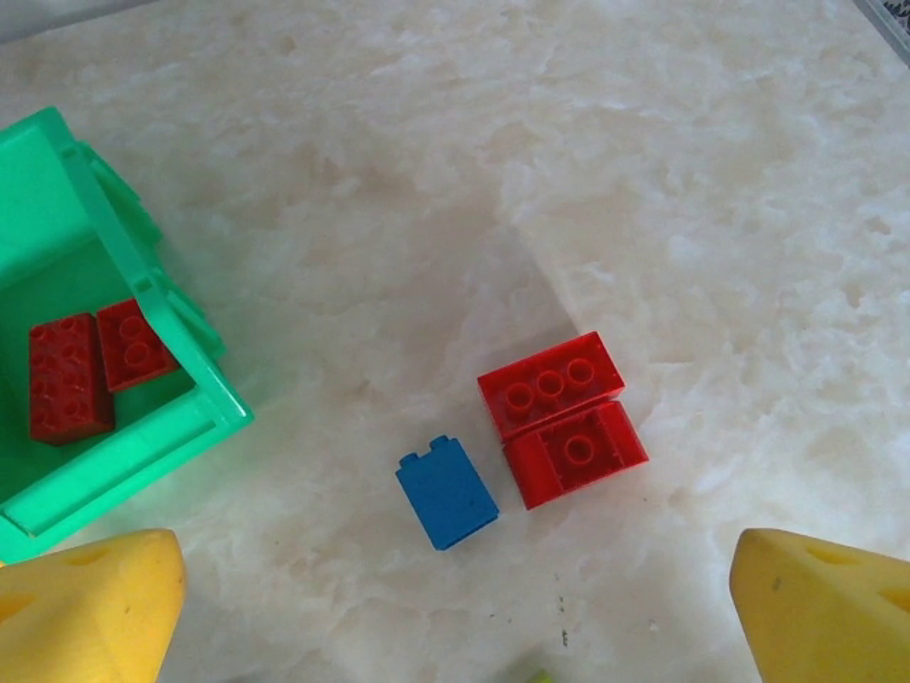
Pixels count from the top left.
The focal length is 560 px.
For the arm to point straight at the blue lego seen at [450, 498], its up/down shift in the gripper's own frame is 9.2cm down.
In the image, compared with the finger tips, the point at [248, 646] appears lower.
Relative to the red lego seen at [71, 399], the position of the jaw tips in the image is lower.
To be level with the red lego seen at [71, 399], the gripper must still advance 17.0cm.
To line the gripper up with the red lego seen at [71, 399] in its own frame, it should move 19.2cm to the left and 7.1cm down.
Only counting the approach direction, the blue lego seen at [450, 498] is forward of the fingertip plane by 12.2cm.
